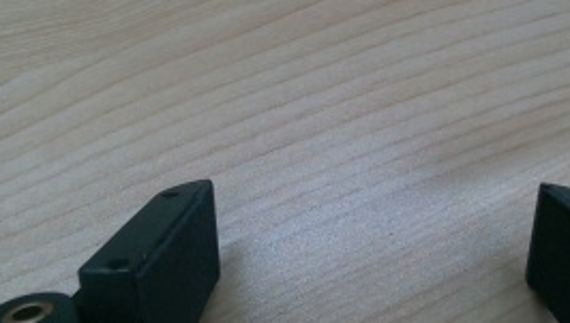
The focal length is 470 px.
### From the camera, how far is pixel <502, 170>?
A) 22.4cm
B) 11.5cm
B)

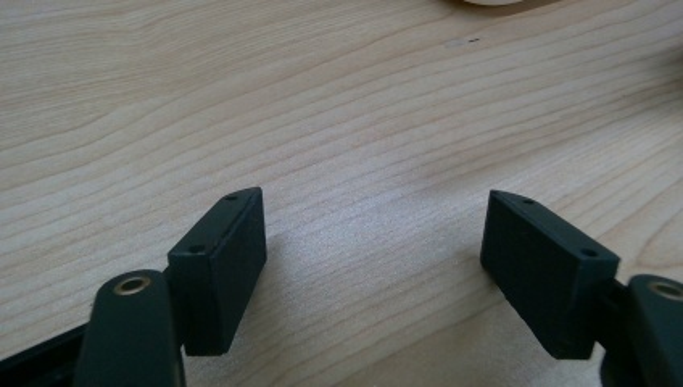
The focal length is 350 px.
### From the camera, how far is pixel <429, 181>?
A) 5.6cm
B) 26.1cm
C) 12.1cm
C)

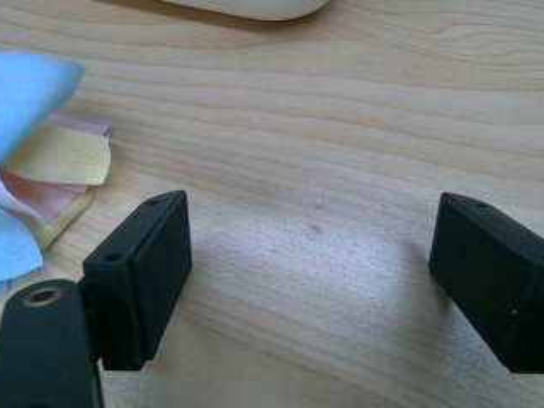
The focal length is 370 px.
### From the camera, how far is pixel <48, 184>?
A) 3.9cm
B) 10.8cm
C) 6.5cm
B)

